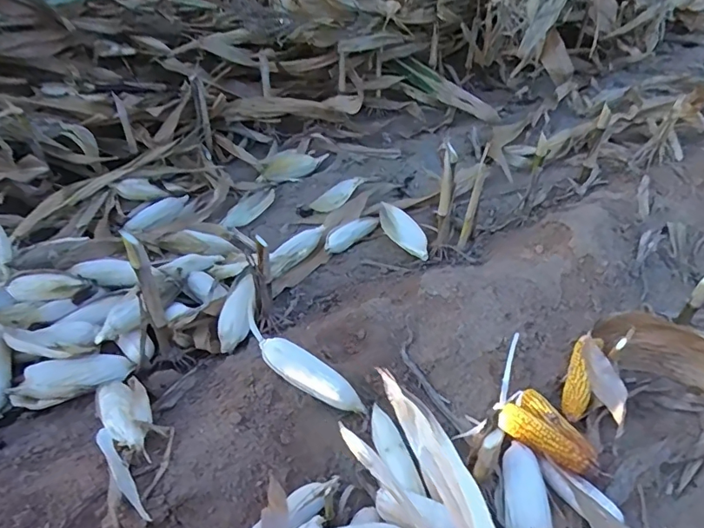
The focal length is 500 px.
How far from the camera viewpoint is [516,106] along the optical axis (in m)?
2.154

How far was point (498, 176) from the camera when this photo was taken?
1717 mm

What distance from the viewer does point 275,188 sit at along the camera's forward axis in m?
1.609

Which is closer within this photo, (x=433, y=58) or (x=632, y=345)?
(x=632, y=345)

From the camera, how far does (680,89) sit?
2251mm

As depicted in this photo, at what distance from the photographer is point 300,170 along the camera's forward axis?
1.659 m

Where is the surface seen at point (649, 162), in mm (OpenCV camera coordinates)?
(932, -317, 1563)

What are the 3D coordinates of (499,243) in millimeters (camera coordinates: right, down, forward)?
(394, -55, 1336)

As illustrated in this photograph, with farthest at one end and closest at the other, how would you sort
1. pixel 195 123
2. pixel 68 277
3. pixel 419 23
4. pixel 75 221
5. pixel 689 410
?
pixel 419 23
pixel 195 123
pixel 75 221
pixel 68 277
pixel 689 410

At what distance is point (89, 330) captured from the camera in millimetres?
1051

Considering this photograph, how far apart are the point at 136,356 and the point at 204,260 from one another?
0.359m

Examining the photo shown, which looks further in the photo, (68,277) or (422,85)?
(422,85)

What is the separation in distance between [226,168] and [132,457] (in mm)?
1092

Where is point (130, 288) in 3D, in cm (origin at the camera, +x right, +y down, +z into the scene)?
(-49.1, 5.5, 110.8)

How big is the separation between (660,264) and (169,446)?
1216 mm

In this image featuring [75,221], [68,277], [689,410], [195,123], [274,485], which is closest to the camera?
[274,485]

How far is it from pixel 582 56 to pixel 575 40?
88 millimetres

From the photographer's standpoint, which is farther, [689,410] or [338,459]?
[689,410]

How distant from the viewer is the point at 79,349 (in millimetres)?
1001

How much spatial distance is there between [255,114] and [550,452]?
145.6 cm

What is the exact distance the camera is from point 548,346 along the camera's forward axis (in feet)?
3.461

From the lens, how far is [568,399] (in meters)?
0.963

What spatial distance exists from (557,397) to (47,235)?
137.3 centimetres
